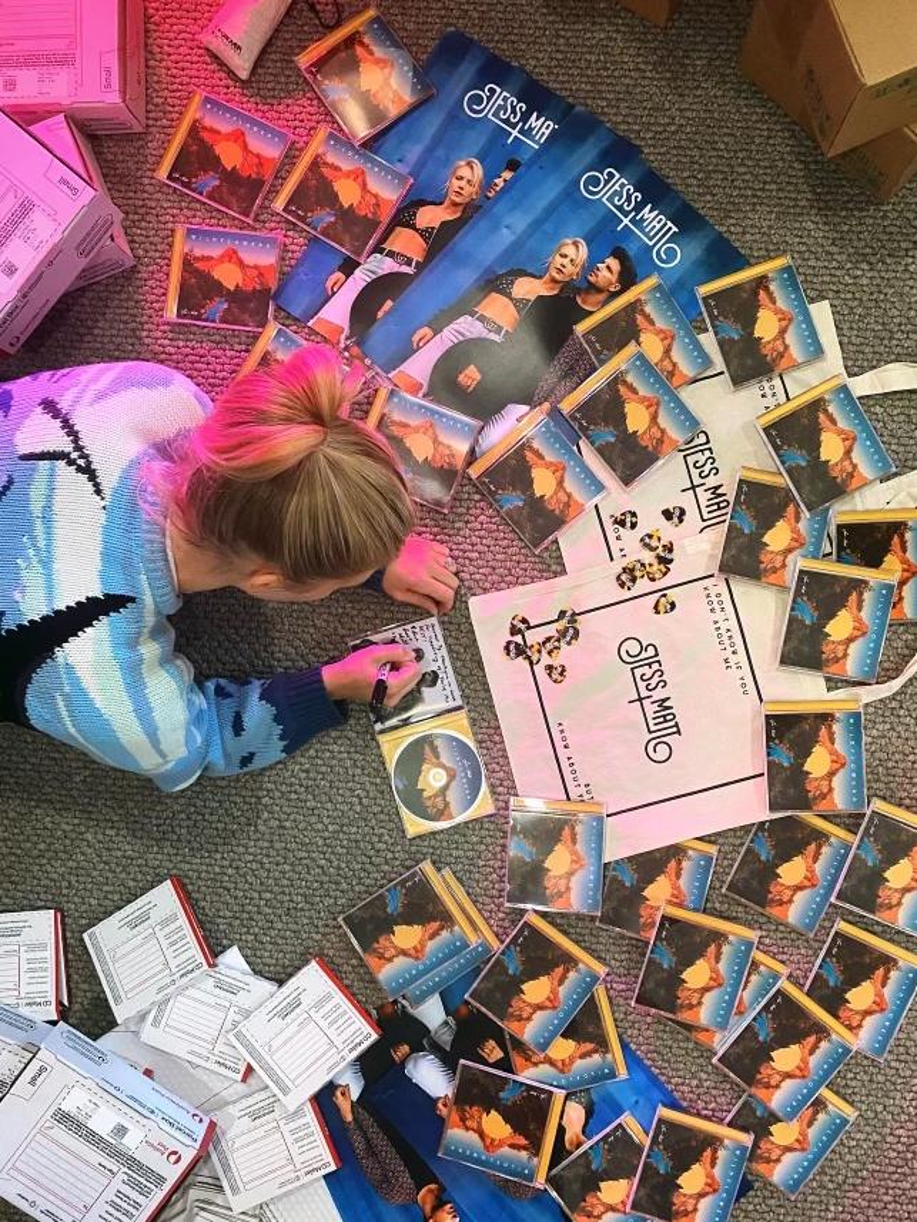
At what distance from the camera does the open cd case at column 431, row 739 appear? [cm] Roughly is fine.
191 cm
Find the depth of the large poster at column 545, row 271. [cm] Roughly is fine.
190 cm
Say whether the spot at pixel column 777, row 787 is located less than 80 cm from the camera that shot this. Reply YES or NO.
NO
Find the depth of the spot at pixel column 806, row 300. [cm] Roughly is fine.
188 cm
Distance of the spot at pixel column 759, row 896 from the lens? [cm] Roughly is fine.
188 cm
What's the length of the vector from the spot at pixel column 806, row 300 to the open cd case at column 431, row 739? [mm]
734 mm
